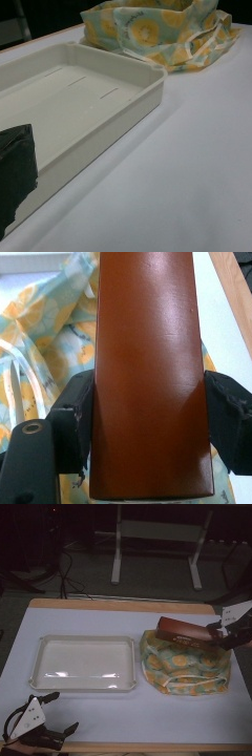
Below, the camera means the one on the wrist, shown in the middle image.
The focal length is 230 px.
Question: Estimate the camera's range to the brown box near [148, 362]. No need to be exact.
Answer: 9 cm.

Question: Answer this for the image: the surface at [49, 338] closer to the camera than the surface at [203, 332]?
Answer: Yes.

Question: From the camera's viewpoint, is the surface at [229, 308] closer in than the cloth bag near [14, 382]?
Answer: No.

